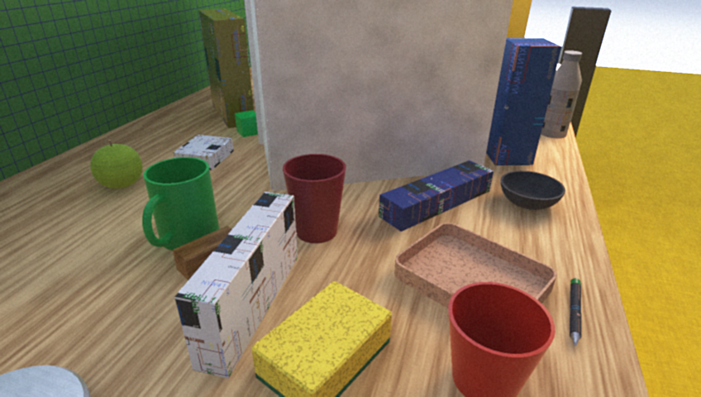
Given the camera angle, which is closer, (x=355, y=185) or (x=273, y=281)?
(x=273, y=281)

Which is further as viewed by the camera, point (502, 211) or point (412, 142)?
point (412, 142)

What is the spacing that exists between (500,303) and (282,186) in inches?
15.56

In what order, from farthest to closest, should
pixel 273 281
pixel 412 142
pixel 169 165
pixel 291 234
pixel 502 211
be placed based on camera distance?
1. pixel 412 142
2. pixel 502 211
3. pixel 169 165
4. pixel 291 234
5. pixel 273 281

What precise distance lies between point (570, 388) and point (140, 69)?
96.0cm

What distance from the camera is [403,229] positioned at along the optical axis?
1.950ft

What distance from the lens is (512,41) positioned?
70.1 centimetres

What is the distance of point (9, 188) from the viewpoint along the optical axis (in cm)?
68.6

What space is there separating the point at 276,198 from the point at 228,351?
17.3 cm

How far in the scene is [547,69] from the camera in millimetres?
693

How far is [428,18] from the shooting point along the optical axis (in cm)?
61.2

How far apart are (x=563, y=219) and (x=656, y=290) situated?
1277mm

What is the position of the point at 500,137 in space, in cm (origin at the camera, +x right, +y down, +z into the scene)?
(25.4, -10.3, 74.8)

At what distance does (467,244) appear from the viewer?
0.566 m

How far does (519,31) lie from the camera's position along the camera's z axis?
1.586m

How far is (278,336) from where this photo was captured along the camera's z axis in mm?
384

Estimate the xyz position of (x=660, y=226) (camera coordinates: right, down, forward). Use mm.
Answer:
(1365, 122, 1943)
